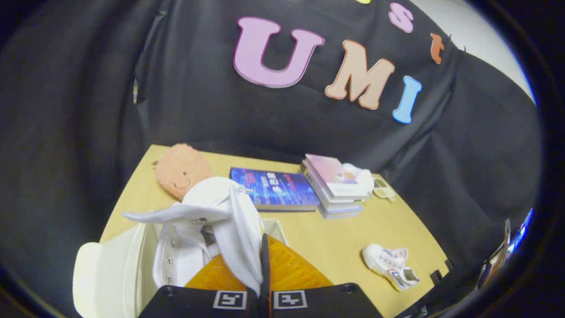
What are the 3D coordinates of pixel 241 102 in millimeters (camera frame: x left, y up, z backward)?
(150, 247, -704)

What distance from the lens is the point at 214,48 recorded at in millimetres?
556

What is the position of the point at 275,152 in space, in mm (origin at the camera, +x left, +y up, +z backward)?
(31, 35, -866)

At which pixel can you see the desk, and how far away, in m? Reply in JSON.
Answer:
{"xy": [327, 239], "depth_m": 0.494}

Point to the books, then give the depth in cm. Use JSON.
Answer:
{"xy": [336, 184], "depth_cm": 59.9}

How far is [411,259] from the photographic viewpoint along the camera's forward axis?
472mm

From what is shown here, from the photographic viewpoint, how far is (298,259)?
10.6 centimetres

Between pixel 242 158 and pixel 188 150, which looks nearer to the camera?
pixel 188 150

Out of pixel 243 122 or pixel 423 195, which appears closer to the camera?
pixel 243 122

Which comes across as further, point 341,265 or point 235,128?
point 235,128

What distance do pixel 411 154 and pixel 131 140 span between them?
1545 mm

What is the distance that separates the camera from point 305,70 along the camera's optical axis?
0.69 metres

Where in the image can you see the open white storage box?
[112, 280]

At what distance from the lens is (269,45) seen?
601 millimetres

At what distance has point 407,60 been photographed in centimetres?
75.8

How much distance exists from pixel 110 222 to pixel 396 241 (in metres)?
0.86

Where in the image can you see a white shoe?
(207, 226)

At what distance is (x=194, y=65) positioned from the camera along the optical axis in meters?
0.57

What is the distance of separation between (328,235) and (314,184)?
0.21 metres

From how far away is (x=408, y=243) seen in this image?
0.56 meters

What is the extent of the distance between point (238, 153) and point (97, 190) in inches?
24.08
